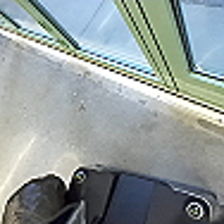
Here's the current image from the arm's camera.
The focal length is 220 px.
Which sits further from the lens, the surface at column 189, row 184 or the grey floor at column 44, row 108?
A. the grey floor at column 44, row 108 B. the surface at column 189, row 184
A

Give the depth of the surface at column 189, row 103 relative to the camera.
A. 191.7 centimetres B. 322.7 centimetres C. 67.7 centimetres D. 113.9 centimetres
D

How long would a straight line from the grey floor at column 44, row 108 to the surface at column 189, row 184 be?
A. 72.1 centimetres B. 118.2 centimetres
B

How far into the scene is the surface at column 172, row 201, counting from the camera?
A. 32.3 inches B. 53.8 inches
A

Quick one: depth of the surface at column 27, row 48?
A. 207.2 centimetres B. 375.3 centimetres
A

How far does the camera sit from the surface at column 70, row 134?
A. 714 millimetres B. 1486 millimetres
B

